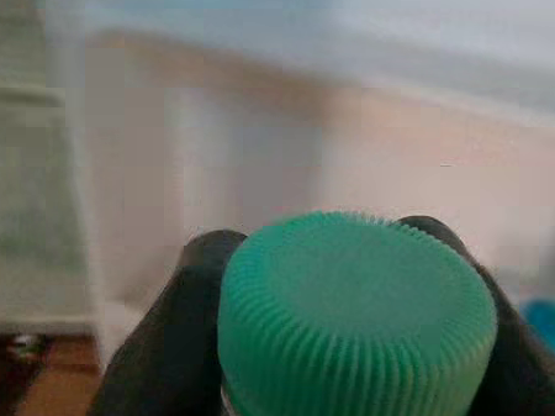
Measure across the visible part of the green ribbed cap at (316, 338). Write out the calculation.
True size ≈ 3.2 cm
Edges: (220, 314), (480, 380)
Size in pixels = √((480 - 220)² + (380 - 314)²) = 268 px
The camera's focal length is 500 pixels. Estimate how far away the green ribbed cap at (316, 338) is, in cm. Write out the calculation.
Depth = focal length · true size / size in pixels = 500 · 3.2 / 268 = 6.0 cm
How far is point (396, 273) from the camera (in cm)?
6.5
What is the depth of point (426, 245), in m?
0.070
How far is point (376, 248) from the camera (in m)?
0.068
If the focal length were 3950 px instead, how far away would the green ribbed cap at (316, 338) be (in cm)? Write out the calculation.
Depth = focal length · true size / size in pixels = 3950 · 3.2 / 268 = 47.2 cm
